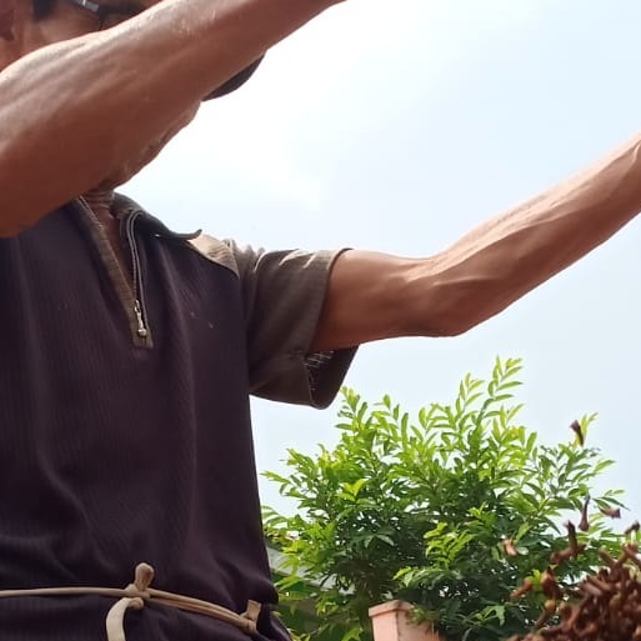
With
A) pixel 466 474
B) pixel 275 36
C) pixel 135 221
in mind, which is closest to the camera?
pixel 275 36

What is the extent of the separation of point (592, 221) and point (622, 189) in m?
0.07

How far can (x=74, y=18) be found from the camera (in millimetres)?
2036

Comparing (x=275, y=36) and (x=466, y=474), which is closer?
(x=275, y=36)

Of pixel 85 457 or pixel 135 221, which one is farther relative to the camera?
pixel 135 221

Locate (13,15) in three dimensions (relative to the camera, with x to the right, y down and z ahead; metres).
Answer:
(-0.42, -0.41, 2.09)

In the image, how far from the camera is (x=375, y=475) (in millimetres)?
7185

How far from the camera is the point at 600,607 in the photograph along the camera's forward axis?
1626 mm

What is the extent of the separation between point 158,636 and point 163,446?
26cm

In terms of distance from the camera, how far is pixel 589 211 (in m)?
2.12

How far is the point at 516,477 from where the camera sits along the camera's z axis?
6894mm

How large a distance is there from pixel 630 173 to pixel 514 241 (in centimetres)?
20

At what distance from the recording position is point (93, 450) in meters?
1.75

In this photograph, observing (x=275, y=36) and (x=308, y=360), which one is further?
(x=308, y=360)

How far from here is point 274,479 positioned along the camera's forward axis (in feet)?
24.5

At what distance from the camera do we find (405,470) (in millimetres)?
7147

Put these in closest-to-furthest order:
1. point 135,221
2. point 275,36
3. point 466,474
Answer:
point 275,36
point 135,221
point 466,474

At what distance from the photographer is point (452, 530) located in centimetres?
680

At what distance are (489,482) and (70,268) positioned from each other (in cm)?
527

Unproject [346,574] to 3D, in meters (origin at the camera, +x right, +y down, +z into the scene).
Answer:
(0.13, 1.24, 7.19)

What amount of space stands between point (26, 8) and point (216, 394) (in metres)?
0.59

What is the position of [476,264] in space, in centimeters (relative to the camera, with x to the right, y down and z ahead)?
(23, -8, 219)

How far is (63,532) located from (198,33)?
57 centimetres
